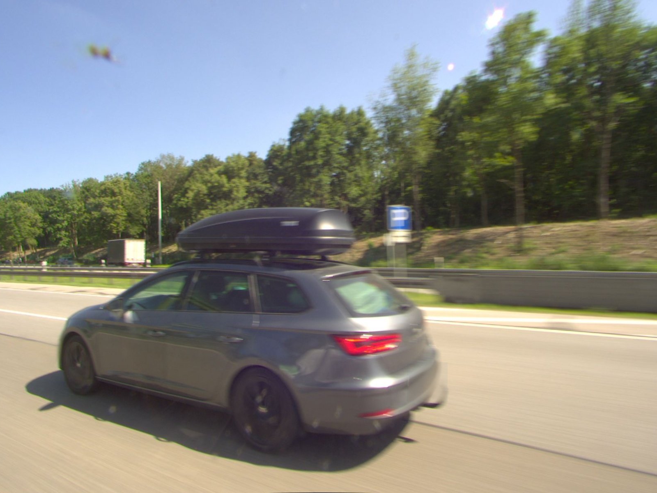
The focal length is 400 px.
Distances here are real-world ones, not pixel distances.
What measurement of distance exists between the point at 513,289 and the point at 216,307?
9.99 meters

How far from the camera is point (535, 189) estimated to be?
47130 millimetres

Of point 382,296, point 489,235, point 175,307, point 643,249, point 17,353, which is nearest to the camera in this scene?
point 382,296

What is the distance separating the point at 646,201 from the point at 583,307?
1348 inches

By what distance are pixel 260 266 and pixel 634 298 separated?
10437mm

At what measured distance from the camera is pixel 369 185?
59.5 meters

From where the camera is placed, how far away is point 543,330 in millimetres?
8043

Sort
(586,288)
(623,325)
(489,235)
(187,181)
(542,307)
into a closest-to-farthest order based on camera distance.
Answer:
(623,325)
(586,288)
(542,307)
(489,235)
(187,181)

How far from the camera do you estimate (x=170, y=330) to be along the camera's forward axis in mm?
3567

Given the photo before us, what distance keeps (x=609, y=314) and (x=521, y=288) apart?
204 centimetres

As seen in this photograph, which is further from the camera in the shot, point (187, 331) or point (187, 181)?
point (187, 181)

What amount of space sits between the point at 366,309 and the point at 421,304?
38 centimetres

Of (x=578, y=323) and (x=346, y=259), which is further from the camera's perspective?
(x=578, y=323)

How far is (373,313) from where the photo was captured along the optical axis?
296cm

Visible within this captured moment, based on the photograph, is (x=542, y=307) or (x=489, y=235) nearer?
(x=542, y=307)

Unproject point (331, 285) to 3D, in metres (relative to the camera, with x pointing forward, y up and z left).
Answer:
(2.99, -0.28, -0.02)

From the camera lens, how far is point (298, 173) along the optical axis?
4345 cm

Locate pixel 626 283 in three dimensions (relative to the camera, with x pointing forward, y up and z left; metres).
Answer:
(10.09, -0.89, -7.32)

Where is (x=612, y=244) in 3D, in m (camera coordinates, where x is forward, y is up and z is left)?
(23.70, 0.09, -16.34)

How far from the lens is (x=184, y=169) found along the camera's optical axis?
71918 mm

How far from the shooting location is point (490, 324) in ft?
28.7

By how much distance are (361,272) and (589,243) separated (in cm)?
2697

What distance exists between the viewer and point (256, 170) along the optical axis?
52912 millimetres
